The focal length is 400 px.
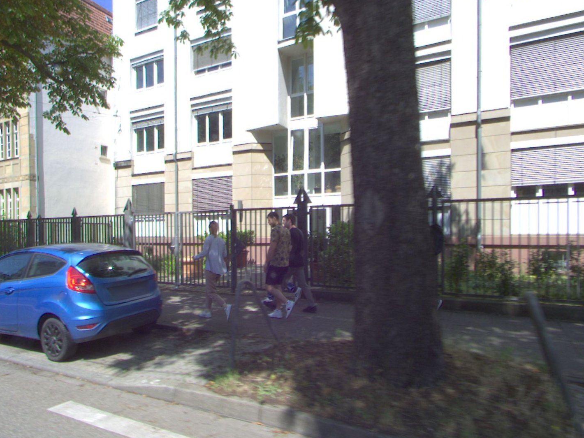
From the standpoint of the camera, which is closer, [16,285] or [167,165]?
[16,285]

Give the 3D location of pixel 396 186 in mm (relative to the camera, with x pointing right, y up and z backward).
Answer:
(902, 265, -3601)

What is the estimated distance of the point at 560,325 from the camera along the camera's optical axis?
6.40m

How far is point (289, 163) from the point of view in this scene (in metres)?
16.3

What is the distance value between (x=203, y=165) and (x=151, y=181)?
9.78ft

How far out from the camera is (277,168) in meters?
17.0

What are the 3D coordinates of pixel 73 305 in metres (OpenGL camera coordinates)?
(-2.77, -1.05, -4.87)

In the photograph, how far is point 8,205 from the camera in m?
24.2

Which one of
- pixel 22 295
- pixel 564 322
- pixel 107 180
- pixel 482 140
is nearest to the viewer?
pixel 22 295

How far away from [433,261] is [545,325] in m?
4.05

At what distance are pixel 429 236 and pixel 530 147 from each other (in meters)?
10.5

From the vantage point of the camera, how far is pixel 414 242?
3.57m

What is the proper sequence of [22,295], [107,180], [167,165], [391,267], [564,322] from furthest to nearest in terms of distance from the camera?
[107,180], [167,165], [564,322], [22,295], [391,267]

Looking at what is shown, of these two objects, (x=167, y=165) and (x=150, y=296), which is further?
(x=167, y=165)

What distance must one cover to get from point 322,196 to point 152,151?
9.71 metres

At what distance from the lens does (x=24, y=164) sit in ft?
76.3

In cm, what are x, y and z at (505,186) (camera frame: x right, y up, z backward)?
(627, 91, -1253)

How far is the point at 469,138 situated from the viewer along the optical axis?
13.0m

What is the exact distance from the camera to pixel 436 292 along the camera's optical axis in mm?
3686

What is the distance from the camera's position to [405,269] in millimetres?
3573

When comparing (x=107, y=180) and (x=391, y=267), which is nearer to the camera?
(x=391, y=267)

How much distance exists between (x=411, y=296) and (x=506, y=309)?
4469 millimetres

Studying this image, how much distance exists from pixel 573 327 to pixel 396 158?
4.73 m
